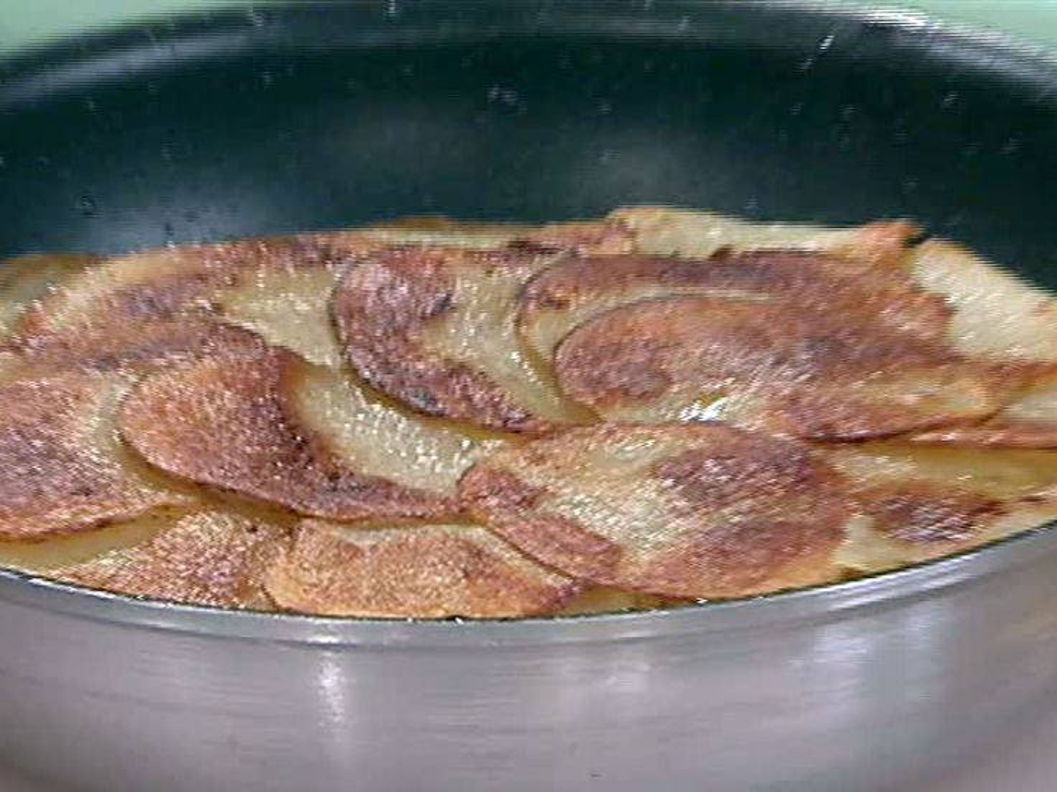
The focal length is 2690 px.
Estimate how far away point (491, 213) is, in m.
0.570
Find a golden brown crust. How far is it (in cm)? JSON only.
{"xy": [770, 370], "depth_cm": 50.3}
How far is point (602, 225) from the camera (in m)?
0.559
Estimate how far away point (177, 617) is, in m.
0.360
